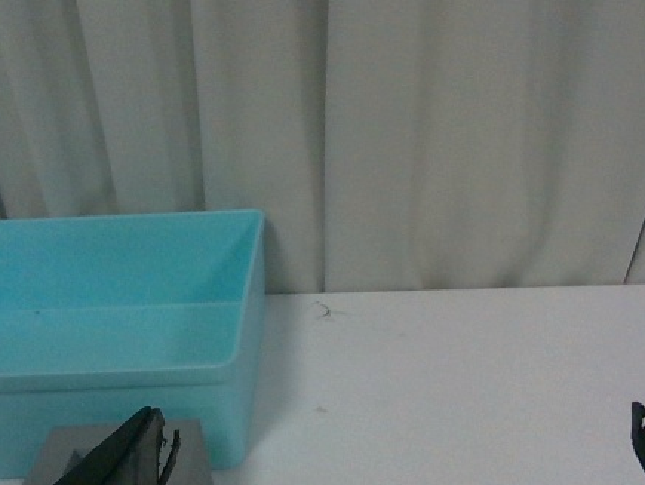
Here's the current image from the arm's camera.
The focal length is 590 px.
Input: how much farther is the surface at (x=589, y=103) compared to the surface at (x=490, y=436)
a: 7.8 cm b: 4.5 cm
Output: a
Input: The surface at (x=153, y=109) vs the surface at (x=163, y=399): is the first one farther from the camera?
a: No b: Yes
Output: b
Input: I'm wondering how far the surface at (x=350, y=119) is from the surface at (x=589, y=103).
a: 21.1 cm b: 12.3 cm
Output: a
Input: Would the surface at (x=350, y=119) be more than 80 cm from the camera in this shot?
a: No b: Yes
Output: a
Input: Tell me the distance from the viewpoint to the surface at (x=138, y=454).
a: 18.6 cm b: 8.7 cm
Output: b
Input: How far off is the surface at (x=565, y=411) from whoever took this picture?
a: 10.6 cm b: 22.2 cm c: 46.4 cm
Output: c
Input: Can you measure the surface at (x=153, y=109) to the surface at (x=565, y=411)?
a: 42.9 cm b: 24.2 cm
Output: a
